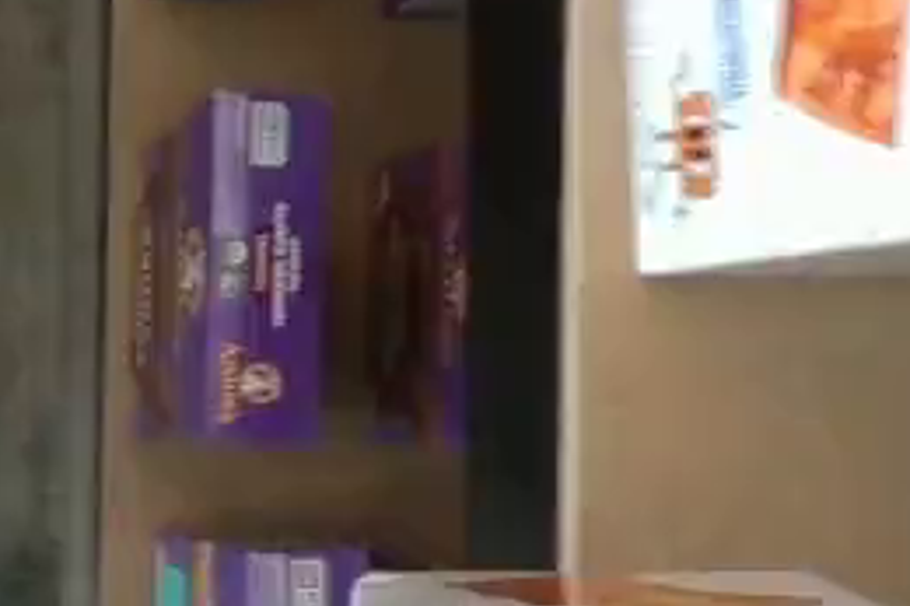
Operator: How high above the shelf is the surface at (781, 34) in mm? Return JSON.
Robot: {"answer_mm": 66}
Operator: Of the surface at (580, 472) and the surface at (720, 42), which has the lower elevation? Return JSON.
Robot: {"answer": "surface at (580, 472)"}
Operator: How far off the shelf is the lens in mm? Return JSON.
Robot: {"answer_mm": 349}
